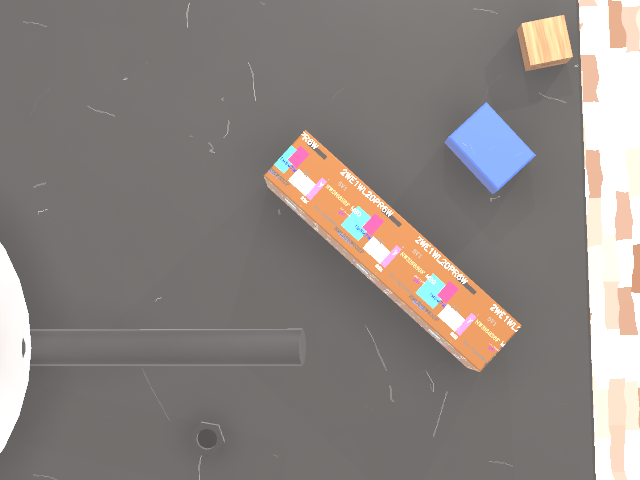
[request] Compute the norm of the vector from the nut at column 198, row 446 to the block at column 489, row 148. Report lengths in inches. A rough figure will do. Write numbers in words.
[reply] ten inches
[request] What's the range from the camera to the block at column 489, row 148, in inches? A rough figure will do. Write numbers in words.
[reply] forty-three inches
[request] need distance the point at column 471, row 161 to the box at column 391, row 252
Report lengths in inches. A rough figure will do. Write numbers in words.
[reply] four inches
